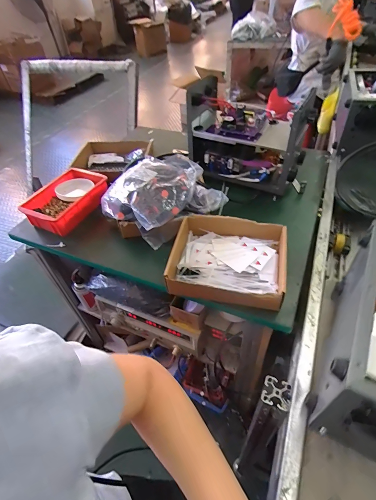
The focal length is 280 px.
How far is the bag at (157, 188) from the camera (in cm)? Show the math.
Opposite edges: (182, 155), (116, 220)
Physical size ≈ 21.5 cm
Size in pixels = sqrt((182 - 116)^2 + (220 - 155)^2) = 93 px
Distance = focal length * physical size / size in pixels = 280 * 21.5 / 93 = 64.7 cm
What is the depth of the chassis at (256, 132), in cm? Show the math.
Opposite edges: (186, 113), (315, 113)
Physical size ≈ 33.6 cm
Size in pixels = 315 - 186 = 129 px
Distance = focal length * physical size / size in pixels = 280 * 33.6 / 129 = 72.9 cm
